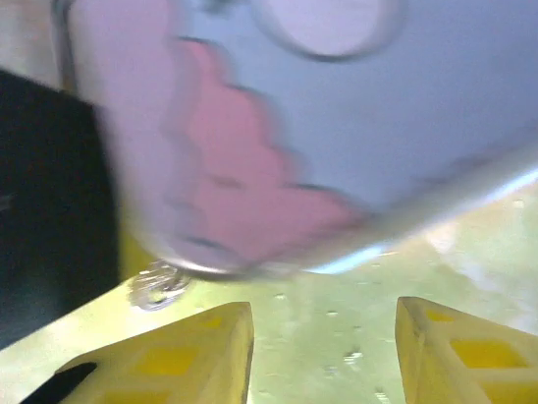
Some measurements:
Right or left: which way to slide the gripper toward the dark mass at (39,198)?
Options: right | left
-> left
